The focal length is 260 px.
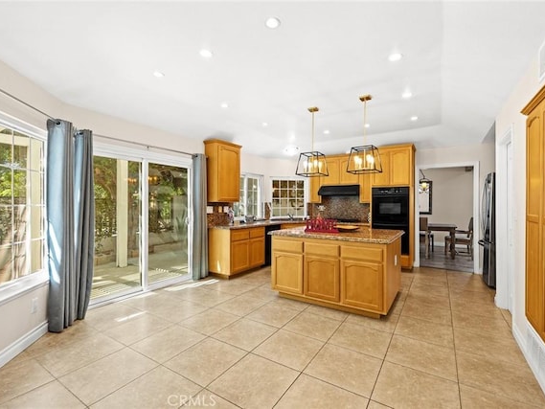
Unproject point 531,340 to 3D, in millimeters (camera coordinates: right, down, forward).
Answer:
(2103, 1105, 2072)

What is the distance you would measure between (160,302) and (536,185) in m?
4.22

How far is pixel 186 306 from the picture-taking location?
3.48m

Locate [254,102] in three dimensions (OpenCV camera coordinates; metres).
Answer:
(-0.24, -1.35, 3.46)

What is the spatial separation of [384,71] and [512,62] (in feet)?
3.50

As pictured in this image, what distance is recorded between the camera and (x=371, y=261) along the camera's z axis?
298 cm

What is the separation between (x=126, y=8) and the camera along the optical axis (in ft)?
5.74

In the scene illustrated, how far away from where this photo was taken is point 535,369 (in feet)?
6.36

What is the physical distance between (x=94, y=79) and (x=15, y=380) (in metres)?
2.67

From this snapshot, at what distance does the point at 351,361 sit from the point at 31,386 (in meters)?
2.45

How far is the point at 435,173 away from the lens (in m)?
8.16

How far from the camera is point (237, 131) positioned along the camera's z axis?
4703 mm

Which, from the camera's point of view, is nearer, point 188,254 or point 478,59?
point 478,59

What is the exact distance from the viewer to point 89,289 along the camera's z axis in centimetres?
312

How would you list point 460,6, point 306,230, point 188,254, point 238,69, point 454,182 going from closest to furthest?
1. point 460,6
2. point 238,69
3. point 306,230
4. point 188,254
5. point 454,182

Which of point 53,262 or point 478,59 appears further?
point 53,262

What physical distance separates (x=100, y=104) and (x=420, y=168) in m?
5.64

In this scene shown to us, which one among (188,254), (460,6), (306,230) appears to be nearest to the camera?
(460,6)

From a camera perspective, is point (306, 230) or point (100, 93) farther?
point (306, 230)

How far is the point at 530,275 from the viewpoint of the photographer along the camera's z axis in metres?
2.13

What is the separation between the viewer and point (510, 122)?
109 inches

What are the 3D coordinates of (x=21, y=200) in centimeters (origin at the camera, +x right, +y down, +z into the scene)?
(-249, -4, 268)

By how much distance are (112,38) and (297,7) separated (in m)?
1.45
